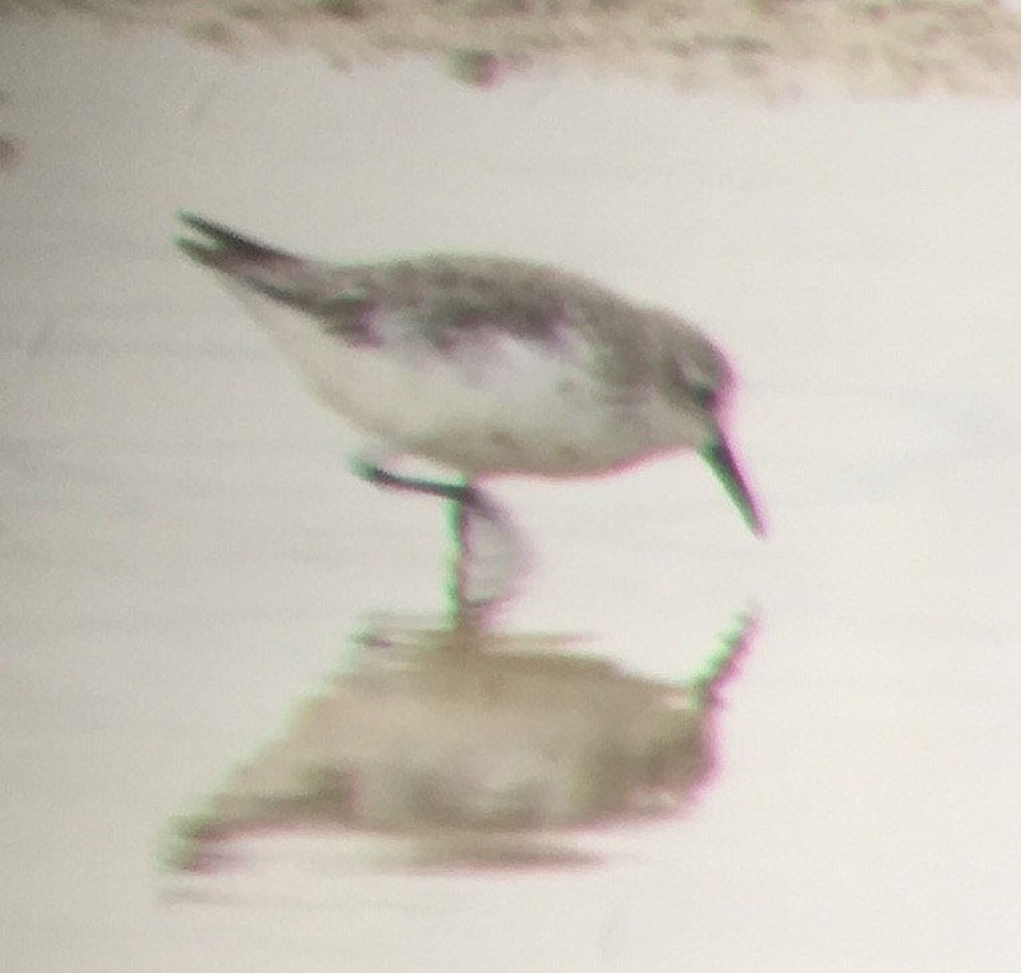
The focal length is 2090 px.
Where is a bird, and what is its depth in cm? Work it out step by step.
Location: (483, 372)
Opposite edges: (180, 248), (731, 447)
Size in pixels = √((731 − 180)² + (447 − 248)²) = 586 px
Real size ≈ 13.7 cm
Distance from the camera = focal length × real size ÷ size in pixels = 2090 × 13.7 ÷ 586 = 48.9 cm
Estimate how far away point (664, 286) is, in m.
0.491
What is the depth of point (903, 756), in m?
0.464
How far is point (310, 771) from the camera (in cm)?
46.0
